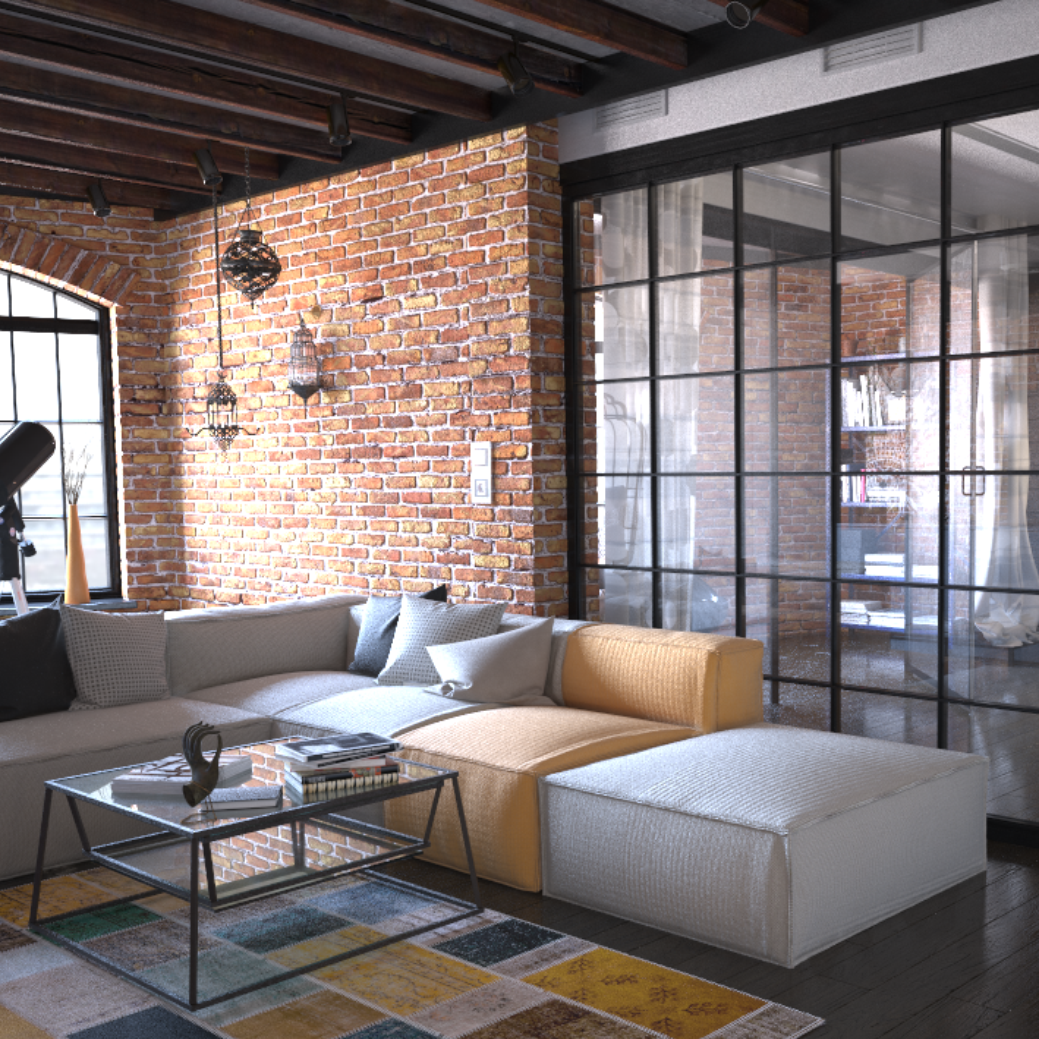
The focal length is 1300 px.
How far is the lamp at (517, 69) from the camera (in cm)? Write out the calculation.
Endpoints: (504, 52), (525, 95)
Real span ≈ 16.6 cm
Span in pixels = sqrt((525 - 504)^2 + (95 - 52)^2) = 48 px
Depth = focal length * real span / span in pixels = 1300 * 16.6 / 48 = 449.6 cm
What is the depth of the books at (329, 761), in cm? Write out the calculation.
Endpoints: (285, 765), (397, 755)
Real span ≈ 29.5 cm
Span in pixels = sqrt((397 - 285)^2 + (765 - 755)^2) = 112 px
Depth = focal length * real span / span in pixels = 1300 * 29.5 / 112 = 342.4 cm
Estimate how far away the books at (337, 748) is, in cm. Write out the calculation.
Endpoints: (275, 753), (398, 743)
Real span ≈ 32.3 cm
Span in pixels = sqrt((398 - 275)^2 + (753 - 743)^2) = 123 px
Depth = focal length * real span / span in pixels = 1300 * 32.3 / 123 = 341.4 cm
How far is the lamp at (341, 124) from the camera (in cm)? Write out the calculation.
Endpoints: (338, 95), (345, 147)
Real span ≈ 20.8 cm
Span in pixels = sqrt((345 - 338)^2 + (147 - 95)^2) = 52 px
Depth = focal length * real span / span in pixels = 1300 * 20.8 / 52 = 520.0 cm
